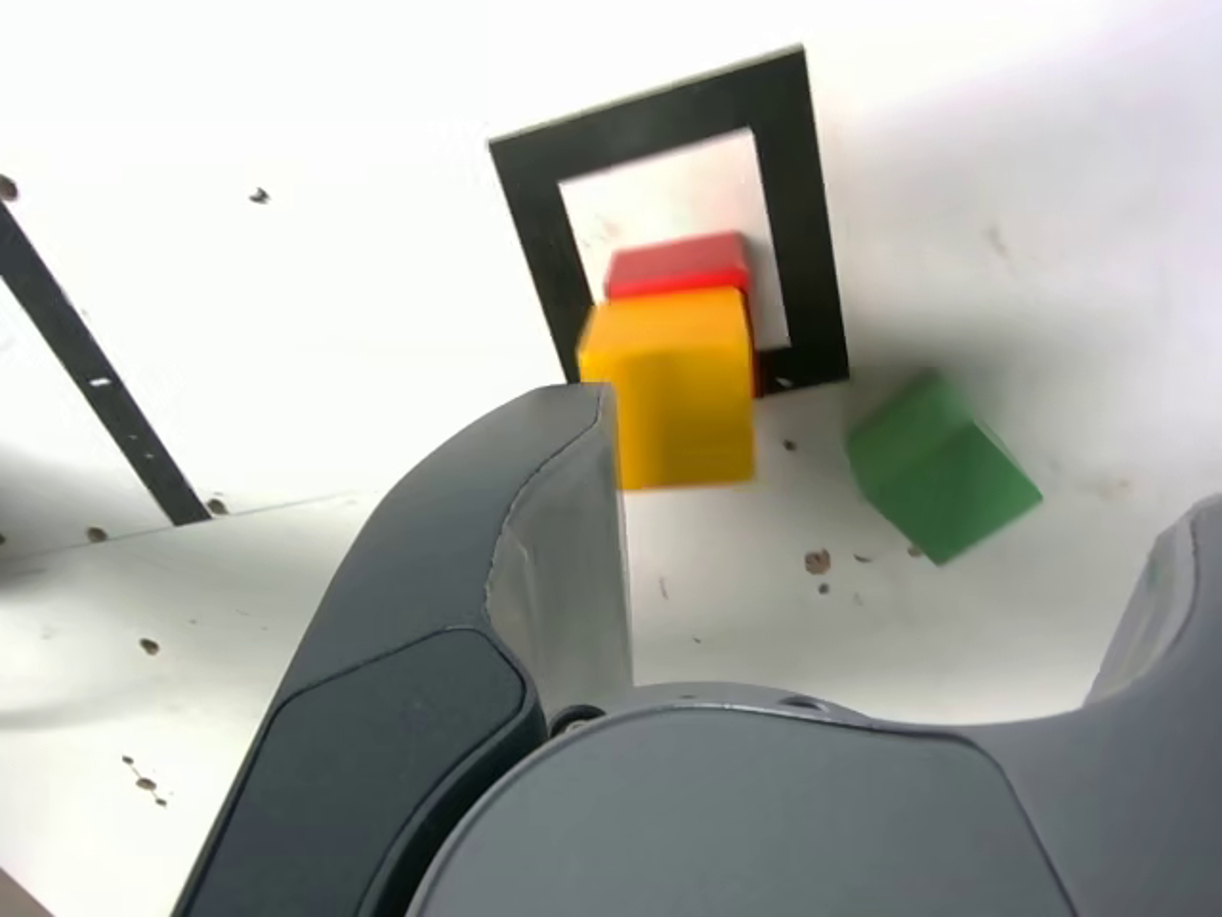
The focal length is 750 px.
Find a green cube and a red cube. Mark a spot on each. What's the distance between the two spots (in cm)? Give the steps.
Green cube: pixel (944, 463), depth ≈ 22.8 cm
Red cube: pixel (678, 266), depth ≈ 21.5 cm
Difference across the image ≈ 10.1 cm
Depth difference = 22.8 - 21.5 = 1.3 cm
Straight-line distance = √(difference across the image² + depth difference²) = √(10.1² + 1.3²) = 10.2 cm
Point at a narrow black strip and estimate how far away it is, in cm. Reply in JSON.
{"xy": [84, 373], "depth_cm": 28.8}
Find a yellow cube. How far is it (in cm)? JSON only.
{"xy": [671, 386], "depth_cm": 17.9}
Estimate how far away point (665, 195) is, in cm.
23.5
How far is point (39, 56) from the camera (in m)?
0.231
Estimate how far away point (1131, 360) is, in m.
0.247
